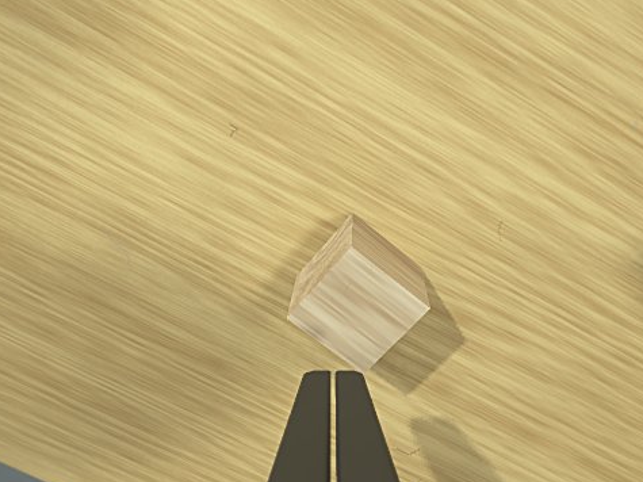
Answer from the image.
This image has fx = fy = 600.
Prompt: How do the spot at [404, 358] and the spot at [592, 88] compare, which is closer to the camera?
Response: spot at [592, 88]

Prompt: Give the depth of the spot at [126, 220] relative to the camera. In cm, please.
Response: 20.2

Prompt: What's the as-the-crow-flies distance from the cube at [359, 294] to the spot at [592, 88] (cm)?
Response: 9.2

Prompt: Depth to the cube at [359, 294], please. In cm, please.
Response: 17.3

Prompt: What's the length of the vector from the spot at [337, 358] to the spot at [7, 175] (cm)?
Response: 12.7

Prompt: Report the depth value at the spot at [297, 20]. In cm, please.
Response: 17.6

